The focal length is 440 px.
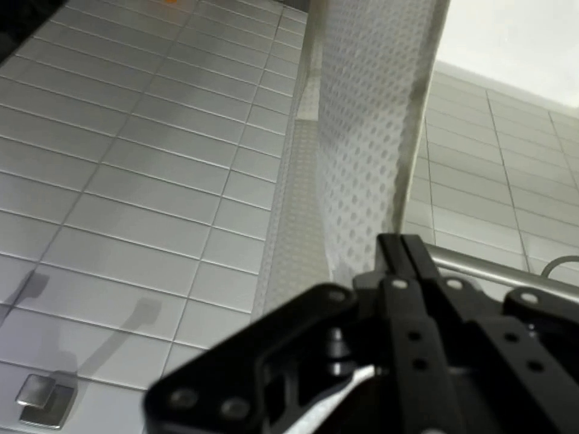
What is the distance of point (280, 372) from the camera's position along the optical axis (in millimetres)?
97

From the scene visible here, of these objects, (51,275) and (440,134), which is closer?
(51,275)

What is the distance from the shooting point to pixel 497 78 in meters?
1.44

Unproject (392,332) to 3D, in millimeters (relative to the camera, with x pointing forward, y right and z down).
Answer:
(95, 23, 25)

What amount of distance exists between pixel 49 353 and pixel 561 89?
1.60 m

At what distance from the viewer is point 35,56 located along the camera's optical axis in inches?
38.21

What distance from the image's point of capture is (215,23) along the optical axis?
1.24 m

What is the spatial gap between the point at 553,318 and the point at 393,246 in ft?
0.19

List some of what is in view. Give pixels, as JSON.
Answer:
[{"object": "curtain", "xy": [366, 109]}]

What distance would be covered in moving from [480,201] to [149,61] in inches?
33.93

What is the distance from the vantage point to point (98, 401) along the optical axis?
587 mm

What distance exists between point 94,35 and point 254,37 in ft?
1.34

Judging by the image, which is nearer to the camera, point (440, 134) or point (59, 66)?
point (59, 66)

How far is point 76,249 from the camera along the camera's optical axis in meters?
0.71

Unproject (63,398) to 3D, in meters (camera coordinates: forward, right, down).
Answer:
(0.565, -0.275, 0.223)

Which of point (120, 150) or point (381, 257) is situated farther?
point (120, 150)

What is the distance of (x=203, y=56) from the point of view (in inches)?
44.63

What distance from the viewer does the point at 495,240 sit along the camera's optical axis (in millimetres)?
987
